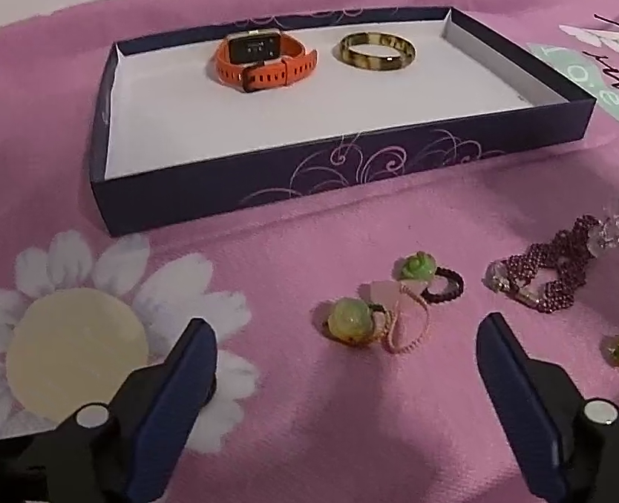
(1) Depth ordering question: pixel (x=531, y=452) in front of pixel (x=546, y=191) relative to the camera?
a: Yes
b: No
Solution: a
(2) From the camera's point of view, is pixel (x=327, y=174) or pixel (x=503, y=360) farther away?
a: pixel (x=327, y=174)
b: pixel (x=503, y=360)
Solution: a
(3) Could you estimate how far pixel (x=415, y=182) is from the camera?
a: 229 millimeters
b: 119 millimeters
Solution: a
